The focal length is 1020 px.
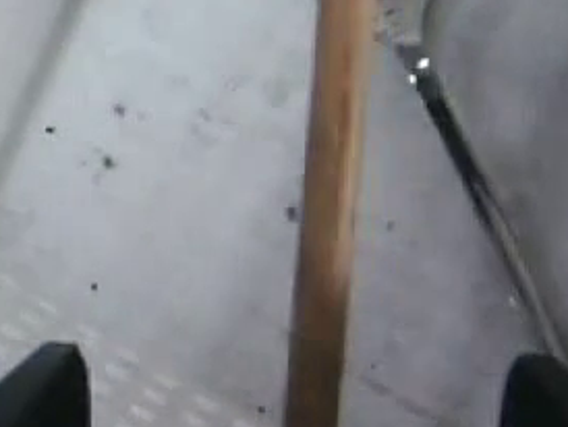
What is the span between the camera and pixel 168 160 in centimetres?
20.7

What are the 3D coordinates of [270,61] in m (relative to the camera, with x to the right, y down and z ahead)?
(-0.003, -0.030, 0.200)

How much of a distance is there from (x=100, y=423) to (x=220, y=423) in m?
0.031

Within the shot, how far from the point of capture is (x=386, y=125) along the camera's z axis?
19.9cm

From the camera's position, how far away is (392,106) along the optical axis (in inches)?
7.79

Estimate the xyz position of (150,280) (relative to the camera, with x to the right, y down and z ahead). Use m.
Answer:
(-0.028, 0.014, 0.212)

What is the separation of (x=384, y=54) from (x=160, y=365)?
78 mm

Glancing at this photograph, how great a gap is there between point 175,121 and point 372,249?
0.047 metres

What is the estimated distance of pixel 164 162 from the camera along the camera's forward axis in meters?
0.207

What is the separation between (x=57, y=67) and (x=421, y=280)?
85mm

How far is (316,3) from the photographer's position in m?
0.196

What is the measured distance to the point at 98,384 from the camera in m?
0.196

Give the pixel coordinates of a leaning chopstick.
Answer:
[334, 125]

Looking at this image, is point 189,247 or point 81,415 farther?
point 189,247

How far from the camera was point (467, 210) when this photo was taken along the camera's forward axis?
20.1 cm

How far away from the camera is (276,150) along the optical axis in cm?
20.3
